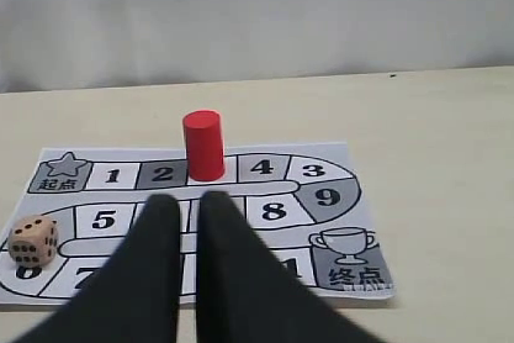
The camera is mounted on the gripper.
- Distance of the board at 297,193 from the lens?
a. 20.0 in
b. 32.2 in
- a.
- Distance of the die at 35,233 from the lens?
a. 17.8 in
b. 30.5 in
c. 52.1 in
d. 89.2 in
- a.
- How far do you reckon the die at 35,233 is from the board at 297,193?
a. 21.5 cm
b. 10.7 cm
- a.
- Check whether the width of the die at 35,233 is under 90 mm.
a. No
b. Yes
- b.
